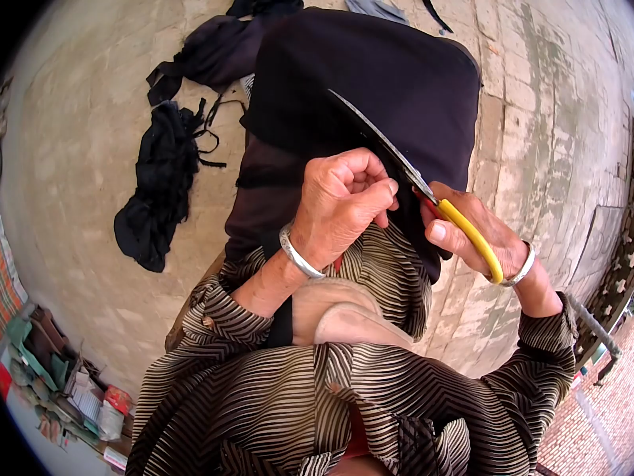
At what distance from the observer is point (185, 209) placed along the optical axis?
0.71 meters

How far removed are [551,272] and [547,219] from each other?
0.47 meters

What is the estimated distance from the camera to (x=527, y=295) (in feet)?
0.59

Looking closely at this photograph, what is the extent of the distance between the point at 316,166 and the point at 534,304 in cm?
26.7

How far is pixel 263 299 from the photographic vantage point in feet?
0.74

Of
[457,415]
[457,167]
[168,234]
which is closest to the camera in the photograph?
[457,415]

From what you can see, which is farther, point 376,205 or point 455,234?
point 376,205

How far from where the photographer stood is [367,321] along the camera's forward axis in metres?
0.28

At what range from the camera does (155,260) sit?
30.55 inches

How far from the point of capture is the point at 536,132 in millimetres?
613

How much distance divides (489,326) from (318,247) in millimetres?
1446

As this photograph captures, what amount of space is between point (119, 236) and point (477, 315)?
1736 mm

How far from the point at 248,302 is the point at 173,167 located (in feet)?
2.05

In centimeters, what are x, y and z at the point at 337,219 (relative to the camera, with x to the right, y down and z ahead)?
(1.5, -1.4, 18.2)

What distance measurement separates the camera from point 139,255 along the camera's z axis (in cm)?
75.9

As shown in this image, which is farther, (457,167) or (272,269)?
(457,167)

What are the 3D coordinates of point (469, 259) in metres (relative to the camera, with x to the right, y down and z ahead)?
(0.120, 0.017, 0.165)

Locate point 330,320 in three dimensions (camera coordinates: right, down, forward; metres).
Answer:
(0.013, 0.090, 0.256)

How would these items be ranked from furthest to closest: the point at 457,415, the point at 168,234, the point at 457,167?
the point at 168,234 → the point at 457,167 → the point at 457,415

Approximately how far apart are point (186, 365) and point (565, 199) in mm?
1542

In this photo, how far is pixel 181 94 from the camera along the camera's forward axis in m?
0.58

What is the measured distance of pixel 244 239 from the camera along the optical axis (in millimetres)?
323
